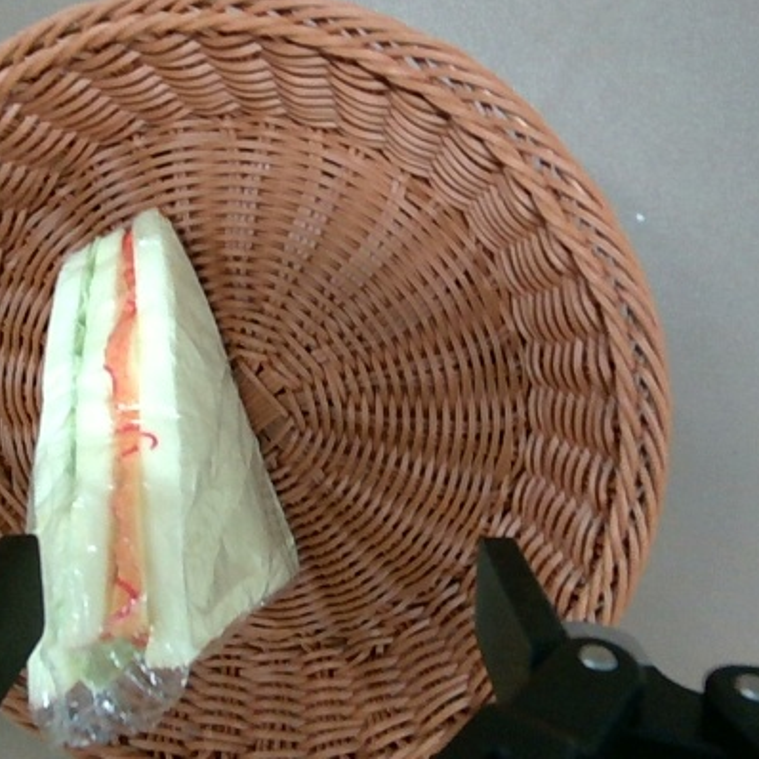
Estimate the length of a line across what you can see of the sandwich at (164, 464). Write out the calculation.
True size ≈ 15.1 cm
Opposite edges: (161, 713), (167, 219)
Size in the image = sqrt((167 - 161)^2 + (713 - 219)^2) = 494 px
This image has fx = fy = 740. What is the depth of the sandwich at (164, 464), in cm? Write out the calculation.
Depth = focal length * true size / size in the image = 740 * 15.1 / 494 = 22.6 cm
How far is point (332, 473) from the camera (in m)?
0.29
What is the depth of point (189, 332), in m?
0.24
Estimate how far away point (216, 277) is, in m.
0.28
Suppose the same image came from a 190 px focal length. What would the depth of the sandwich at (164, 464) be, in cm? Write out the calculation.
Depth = focal length * true size / size in the image = 190 * 15.1 / 494 = 5.8 cm
